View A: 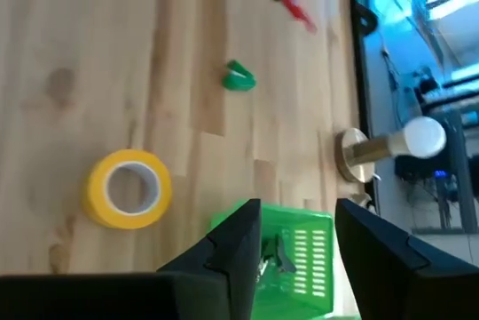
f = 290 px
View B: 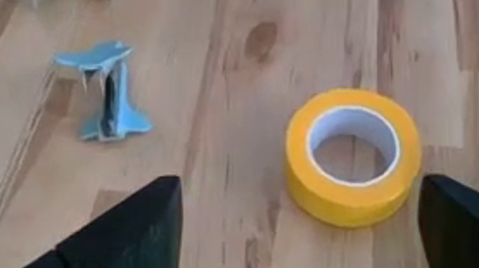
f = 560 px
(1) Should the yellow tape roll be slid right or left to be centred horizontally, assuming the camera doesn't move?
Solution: left
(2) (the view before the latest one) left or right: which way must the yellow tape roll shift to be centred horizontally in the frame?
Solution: right
